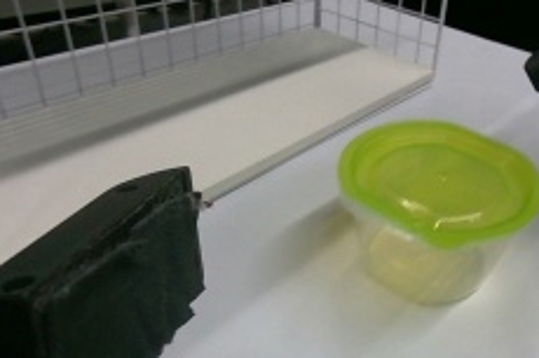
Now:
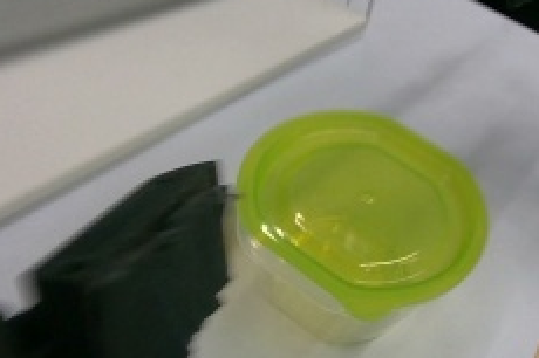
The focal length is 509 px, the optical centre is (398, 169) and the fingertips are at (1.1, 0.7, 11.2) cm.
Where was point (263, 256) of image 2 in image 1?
[363, 214]
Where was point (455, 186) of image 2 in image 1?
[513, 166]
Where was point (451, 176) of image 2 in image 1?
[509, 160]
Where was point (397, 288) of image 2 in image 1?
[469, 231]
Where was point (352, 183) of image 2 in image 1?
[429, 169]
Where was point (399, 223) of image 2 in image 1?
[468, 192]
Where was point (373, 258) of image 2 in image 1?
[450, 215]
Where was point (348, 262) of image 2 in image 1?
[430, 218]
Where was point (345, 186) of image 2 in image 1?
[423, 171]
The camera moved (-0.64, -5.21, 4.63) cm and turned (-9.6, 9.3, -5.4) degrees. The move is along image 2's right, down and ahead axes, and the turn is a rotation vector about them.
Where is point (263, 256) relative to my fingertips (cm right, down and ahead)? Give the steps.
Match in image 1: (363, 214)
Lens distortion: small
With the camera's turn undone = (363, 214) rotated by (9.6, -9.3, 5.4) degrees = (278, 121)
Shift in y = 121 - 256 = -135 px
Pixels from centre = 121 - 169 = -48 px
Depth = (focal length · move down - pixels from centre · move ahead) / shift = (509 · (-5.21) - (-48) · 4.63) / (-135) = (-2651.89 - (-222.24)) / (-135) = -2429.65 / (-135) = 18.0 cm
Right of the camera = (x - centre x) · depth / focal length = (263 - 398) · 18.0 / 509 = -4.8 cm
Down from the camera = (y - centre y) · depth / focal length = (256 - 169) · 18.0 / 509 = 3.1 cm
From the fingertips = (right, down, depth) - fingertips = (-4.8, 3.1, 18.0) - (1.1, 0.7, 11.2) = (-5.9, 2.4, 6.8) cm
Is that point where the fingertips would close? no
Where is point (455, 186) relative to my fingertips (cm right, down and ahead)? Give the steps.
Match in image 1: (513, 166)
Lens distortion: small
With the camera's turn undone = (513, 166) rotated by (9.6, -9.3, 5.4) degrees = (433, 88)
Shift in y = 88 - 186 = -98 px
Pixels from centre = 88 - 169 = -81 px
Depth = (focal length · move down - pixels from centre · move ahead) / shift = (509 · (-5.21) - (-81) · 4.63) / (-98) = (-2651.89 - (-375.03)) / (-98) = -2276.86 / (-98) = 23.2 cm
Right of the camera = (x - centre x) · depth / focal length = (455 - 398) · 23.2 / 509 = 2.6 cm
Down from the camera = (y - centre y) · depth / focal length = (186 - 169) · 23.2 / 509 = 0.8 cm
From the fingertips = (right, down, depth) - fingertips = (2.6, 0.8, 23.2) - (1.1, 0.7, 11.2) = (1.5, 0.1, 12.0) cm
Is that point where the fingertips would close? no
